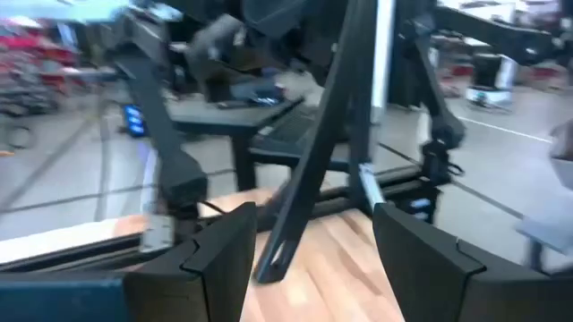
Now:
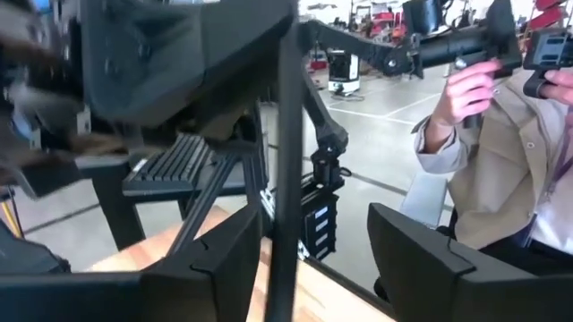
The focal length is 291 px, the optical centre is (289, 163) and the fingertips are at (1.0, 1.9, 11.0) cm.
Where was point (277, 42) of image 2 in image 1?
out of view
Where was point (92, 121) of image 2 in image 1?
[246, 37]
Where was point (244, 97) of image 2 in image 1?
[338, 29]
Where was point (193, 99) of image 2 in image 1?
[301, 18]
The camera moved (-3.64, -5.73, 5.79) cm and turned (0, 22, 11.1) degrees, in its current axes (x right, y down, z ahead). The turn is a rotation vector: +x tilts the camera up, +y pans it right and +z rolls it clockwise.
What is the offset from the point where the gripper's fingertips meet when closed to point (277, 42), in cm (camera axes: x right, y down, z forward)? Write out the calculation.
Match in image 1: out of view, so can't triangulate
Depth ≈ 10.7 cm
Right of the camera = (x - centre x) * depth / focal length = (277 - 289) * 10.7 / 291 = -0.4 cm
Down from the camera = (y - centre y) * depth / focal length = (42 - 163) * 10.7 / 291 = -4.4 cm
Offset = (right, down, depth) - fingertips = (-0.4, -4.4, 10.7) - (1.0, 1.9, 11.0) = (-1.4, -6.3, -0.3) cm
If I closed now, would that point be between the fingertips? no
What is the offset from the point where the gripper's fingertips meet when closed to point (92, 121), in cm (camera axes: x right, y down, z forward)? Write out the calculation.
Match in image 1: (246, 37)
Lens distortion: small
Corrected for the turn = (246, 37) rotated by (0, -22, -11.1) degrees = (89, 40)
Shift in y = 40 - 121 = -81 px
Pixels from centre = 40 - 163 = -123 px
Depth = (focal length * move down - pixels from centre * move ahead) / shift = (291 * (-5.73) - (-123) * 5.79) / (-81) = (-1667.43 - (-712.17)) / (-81) = -955.26 / (-81) = 11.8 cm
Right of the camera = (x - centre x) * depth / focal length = (92 - 289) * 11.8 / 291 = -8.0 cm
Down from the camera = (y - centre y) * depth / focal length = (121 - 163) * 11.8 / 291 = -1.7 cm
Offset = (right, down, depth) - fingertips = (-8.0, -1.7, 11.8) - (1.0, 1.9, 11.0) = (-9.0, -3.6, 0.8) cm
If I closed now, would that point be between the fingertips? no
